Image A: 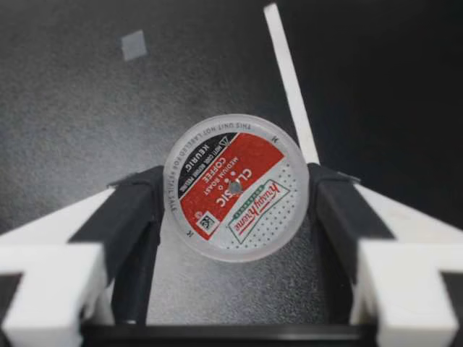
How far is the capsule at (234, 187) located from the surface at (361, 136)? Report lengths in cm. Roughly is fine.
About 18 centimeters.

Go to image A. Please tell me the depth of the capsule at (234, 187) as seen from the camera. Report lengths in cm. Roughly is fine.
About 12 centimeters from the camera.

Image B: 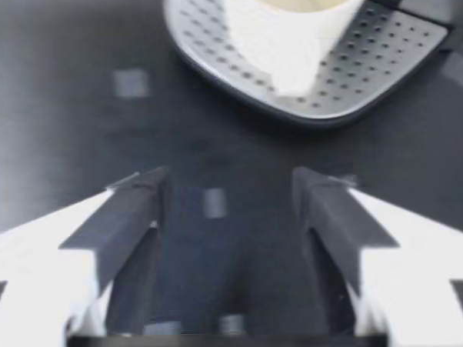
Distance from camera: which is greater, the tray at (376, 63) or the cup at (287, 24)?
The tray, by depth.

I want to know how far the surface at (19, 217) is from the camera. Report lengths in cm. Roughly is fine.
Estimated at 32 centimeters.

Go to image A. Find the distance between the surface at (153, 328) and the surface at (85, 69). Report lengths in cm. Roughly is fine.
The distance is about 32 centimeters.

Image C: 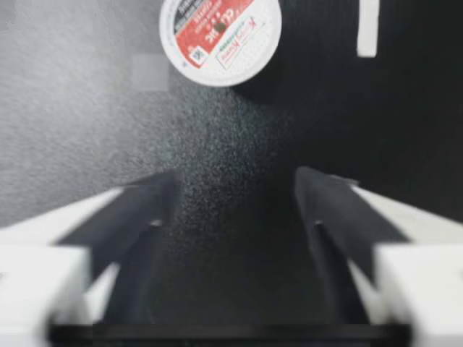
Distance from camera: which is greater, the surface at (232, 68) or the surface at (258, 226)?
The surface at (258, 226) is further.

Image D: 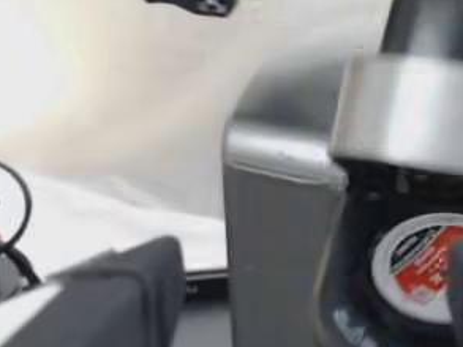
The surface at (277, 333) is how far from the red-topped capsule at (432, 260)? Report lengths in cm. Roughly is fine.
15 centimeters

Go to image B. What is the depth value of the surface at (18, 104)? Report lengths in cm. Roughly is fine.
It's roughly 33 centimeters from the lens.

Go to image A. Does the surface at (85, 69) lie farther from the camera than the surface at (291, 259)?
Yes.

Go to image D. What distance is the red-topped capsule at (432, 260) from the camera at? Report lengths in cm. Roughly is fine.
Estimated at 31 centimeters.

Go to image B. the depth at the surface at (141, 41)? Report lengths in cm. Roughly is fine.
34 centimeters, roughly.

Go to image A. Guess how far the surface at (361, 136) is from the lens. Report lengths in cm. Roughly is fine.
Its depth is about 28 centimeters.

